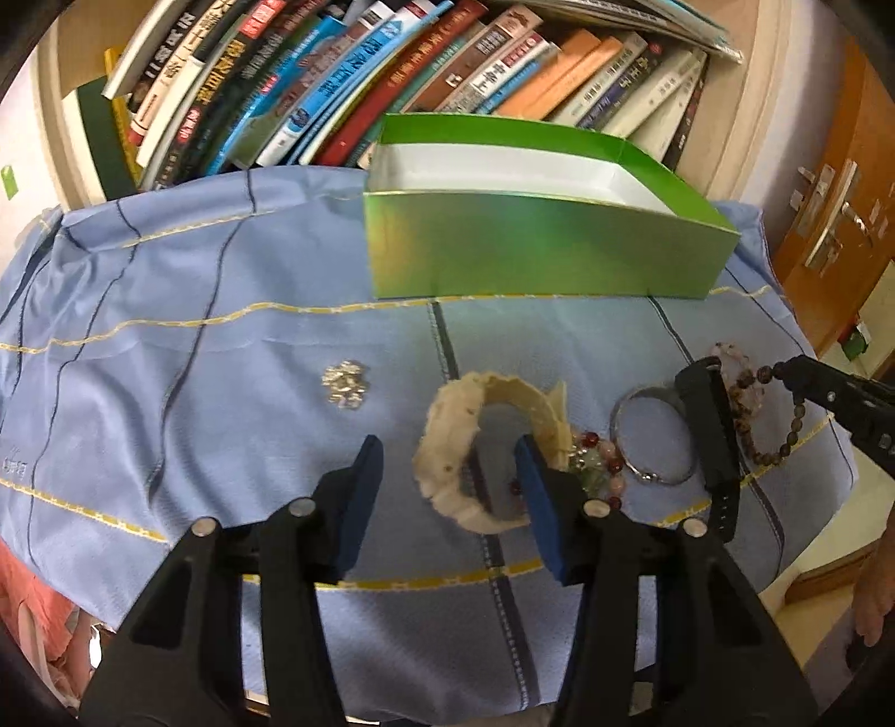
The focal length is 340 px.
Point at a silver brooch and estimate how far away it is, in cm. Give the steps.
Location: (347, 383)
Edge pixels: (321, 385), (368, 385)
Size in the image = 368 − 321 = 47 px
Actual size ≈ 2.5 cm
Depth = focal length × actual size ÷ size in the image = 340 × 2.5 ÷ 47 = 18.1 cm
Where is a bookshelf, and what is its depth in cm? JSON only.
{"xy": [392, 73], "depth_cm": 24.6}
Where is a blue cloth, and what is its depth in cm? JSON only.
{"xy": [224, 392], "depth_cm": 16.2}
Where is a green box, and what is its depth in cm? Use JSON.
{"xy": [537, 246], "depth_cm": 18.9}
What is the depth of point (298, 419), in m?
0.156
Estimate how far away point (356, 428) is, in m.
0.157
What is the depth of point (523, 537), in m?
0.130
